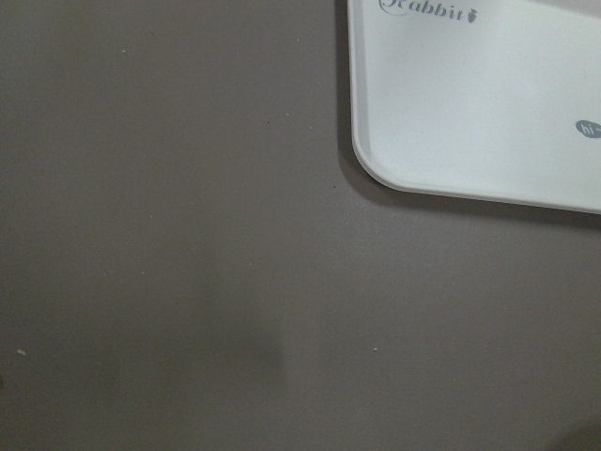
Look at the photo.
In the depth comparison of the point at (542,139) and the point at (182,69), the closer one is the point at (182,69).
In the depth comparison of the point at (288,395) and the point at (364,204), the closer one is the point at (288,395).
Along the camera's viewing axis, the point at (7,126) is 0.243m out.
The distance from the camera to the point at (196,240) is 0.243m.
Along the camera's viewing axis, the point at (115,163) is 0.249m out.
